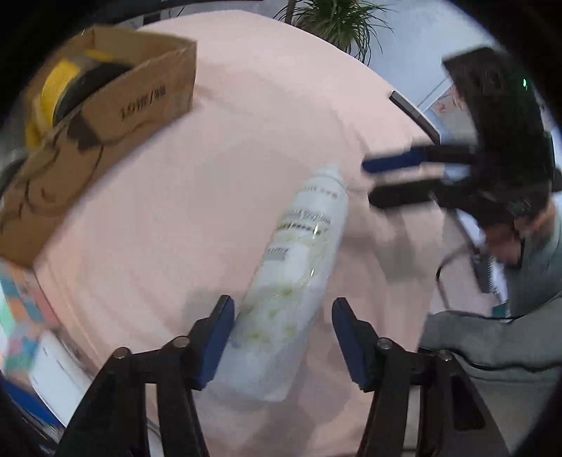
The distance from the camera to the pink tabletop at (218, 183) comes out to six inches.
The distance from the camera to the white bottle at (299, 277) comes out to five inches.
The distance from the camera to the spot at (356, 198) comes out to eight inches.
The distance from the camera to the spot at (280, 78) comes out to ten inches.
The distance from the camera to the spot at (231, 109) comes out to eight inches.
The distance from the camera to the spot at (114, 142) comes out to five inches.
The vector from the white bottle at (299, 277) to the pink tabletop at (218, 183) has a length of four inches.
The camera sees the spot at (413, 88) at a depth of thirty-nine inches.
